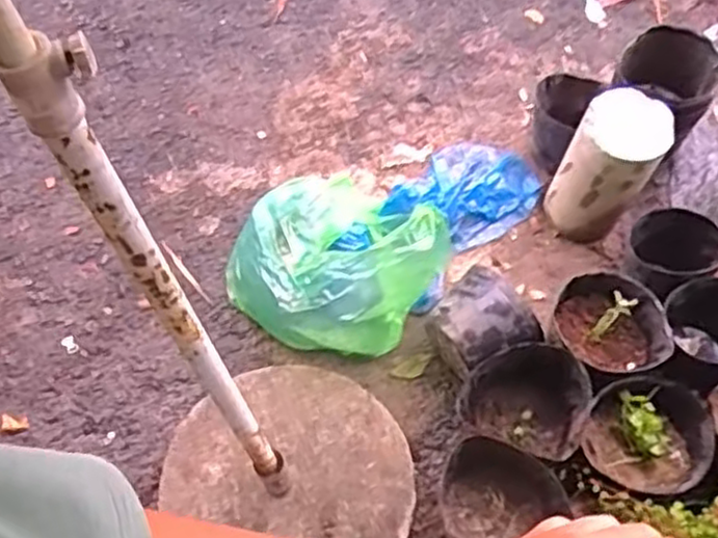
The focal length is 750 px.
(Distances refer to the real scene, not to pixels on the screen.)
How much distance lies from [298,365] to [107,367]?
0.370m

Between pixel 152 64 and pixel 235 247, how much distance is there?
60.3 cm

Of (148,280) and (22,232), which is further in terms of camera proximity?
(22,232)

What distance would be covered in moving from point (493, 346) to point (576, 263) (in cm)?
33.6

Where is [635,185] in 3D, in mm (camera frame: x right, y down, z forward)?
(483, -146, 1323)

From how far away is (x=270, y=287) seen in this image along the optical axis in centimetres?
129.3

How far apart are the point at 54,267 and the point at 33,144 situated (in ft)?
1.014

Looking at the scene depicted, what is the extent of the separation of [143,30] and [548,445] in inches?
52.74

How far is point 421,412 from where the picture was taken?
4.453 ft

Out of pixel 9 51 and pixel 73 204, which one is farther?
pixel 73 204

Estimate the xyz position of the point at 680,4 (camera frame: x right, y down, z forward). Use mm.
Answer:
(779, -642, 1840)

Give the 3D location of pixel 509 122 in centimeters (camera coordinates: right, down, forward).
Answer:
(33.6, -32.8, 168.1)

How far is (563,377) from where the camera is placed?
1.314 metres

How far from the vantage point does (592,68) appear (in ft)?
5.753

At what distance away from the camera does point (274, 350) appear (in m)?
1.422

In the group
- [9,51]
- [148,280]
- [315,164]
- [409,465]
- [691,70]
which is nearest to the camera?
[9,51]

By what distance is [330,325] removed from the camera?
1.312 m

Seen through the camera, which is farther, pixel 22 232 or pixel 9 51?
pixel 22 232

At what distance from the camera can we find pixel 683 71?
1.474m

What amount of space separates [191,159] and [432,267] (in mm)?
670

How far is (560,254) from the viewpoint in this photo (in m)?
1.516

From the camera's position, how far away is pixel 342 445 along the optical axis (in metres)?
1.257

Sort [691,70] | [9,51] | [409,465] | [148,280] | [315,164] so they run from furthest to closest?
[315,164], [691,70], [409,465], [148,280], [9,51]
